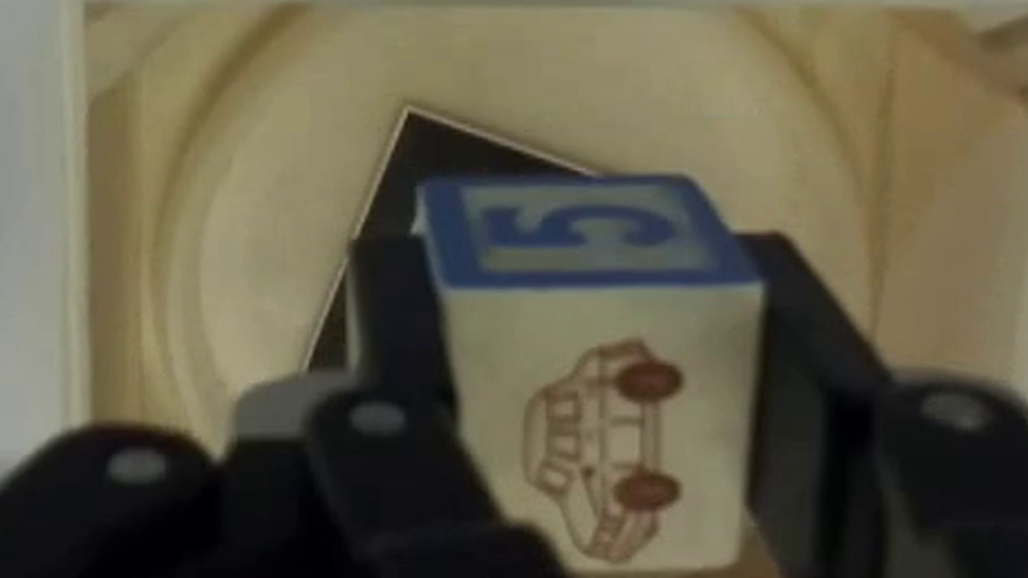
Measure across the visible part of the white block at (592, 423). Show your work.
Actual size ≈ 4.0 cm
Endpoints: (589, 178), (594, 572)
Size in pixels = √((594 - 589)² + (572 - 178)²) = 394 px
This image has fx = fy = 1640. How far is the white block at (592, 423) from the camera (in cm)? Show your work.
Depth = focal length × actual size / size in pixels = 1640 × 4.0 / 394 = 16.6 cm
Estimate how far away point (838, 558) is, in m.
0.136
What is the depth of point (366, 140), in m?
0.270
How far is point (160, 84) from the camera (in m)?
0.267
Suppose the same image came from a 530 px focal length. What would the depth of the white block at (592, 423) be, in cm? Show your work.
Depth = focal length × actual size / size in pixels = 530 × 4.0 / 394 = 5.4 cm
